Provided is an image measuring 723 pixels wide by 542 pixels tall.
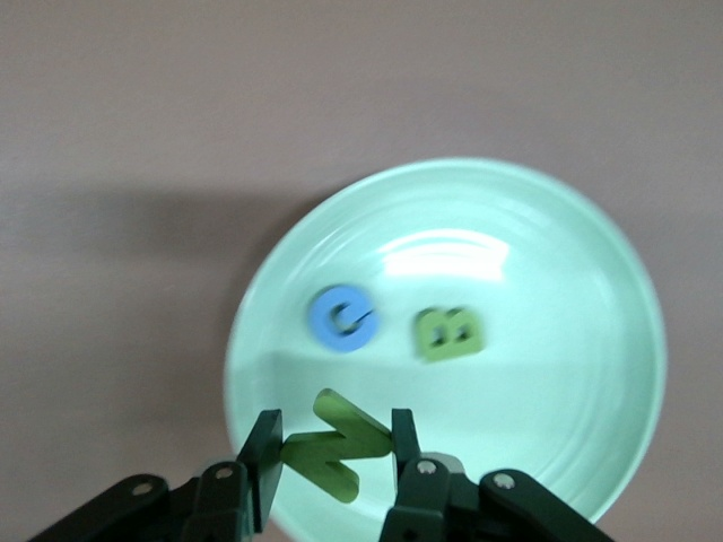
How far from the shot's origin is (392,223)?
195 millimetres

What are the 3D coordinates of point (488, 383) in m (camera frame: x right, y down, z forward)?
(0.061, 0.054, 0.213)

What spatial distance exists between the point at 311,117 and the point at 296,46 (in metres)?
0.032

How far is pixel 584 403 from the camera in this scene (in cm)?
21.2

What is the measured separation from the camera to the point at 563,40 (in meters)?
0.204

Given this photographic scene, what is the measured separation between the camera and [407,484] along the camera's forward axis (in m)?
0.109

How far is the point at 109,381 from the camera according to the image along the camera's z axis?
0.668 ft

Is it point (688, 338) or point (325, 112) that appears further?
point (688, 338)

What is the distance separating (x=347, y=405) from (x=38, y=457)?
6.56 inches

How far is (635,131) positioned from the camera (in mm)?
212

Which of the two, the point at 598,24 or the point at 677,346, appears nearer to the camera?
the point at 598,24

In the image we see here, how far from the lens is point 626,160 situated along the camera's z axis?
0.213 m

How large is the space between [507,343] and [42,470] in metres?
0.229

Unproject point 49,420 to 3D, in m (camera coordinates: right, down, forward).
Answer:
(-0.148, 0.069, 0.203)

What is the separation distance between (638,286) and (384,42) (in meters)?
0.160

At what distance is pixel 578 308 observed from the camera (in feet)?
0.678

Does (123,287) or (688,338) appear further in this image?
(688,338)

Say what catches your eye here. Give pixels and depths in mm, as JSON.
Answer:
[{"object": "green b-shaped letter", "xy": [449, 332], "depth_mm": 204}, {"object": "dark green zigzag letter", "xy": [336, 444], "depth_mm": 141}, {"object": "blue round letter", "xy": [345, 318], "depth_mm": 198}]
